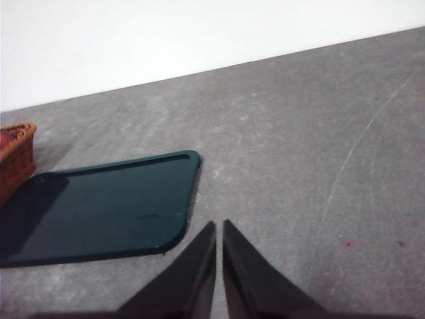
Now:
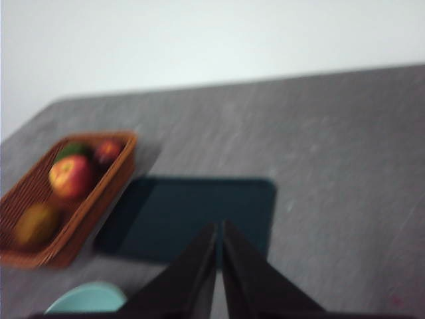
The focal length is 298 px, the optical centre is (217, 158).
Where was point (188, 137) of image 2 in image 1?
[106, 130]
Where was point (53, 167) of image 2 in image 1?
out of view
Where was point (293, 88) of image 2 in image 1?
[222, 75]
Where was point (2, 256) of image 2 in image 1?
out of view
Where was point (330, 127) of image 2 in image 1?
[259, 99]
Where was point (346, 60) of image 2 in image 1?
[272, 45]
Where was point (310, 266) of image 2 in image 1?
[239, 228]
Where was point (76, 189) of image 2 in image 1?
out of view
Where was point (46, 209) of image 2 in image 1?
out of view
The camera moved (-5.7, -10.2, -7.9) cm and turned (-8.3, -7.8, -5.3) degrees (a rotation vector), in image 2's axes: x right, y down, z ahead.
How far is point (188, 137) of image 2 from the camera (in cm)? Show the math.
Match in image 1: (106, 130)
Lens distortion: small
With the camera's turn undone = (106, 130) rotated by (8.3, 7.8, 5.3) degrees = (153, 79)
Shift in y = 79 - 137 = -58 px
Pixels from centre = 79 - 158 = -79 px
Depth = (focal length * move down - pixels from centre * move ahead) / shift = (298 * (-10.2) - (-79) * (-7.9)) / (-58) = (-3039.6 - 624.1) / (-58) = -3663.7 / (-58) = 63.2 cm
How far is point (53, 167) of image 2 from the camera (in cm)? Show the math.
Match in image 1: out of view, so can't triangulate
Estimated depth ~ 52.3 cm
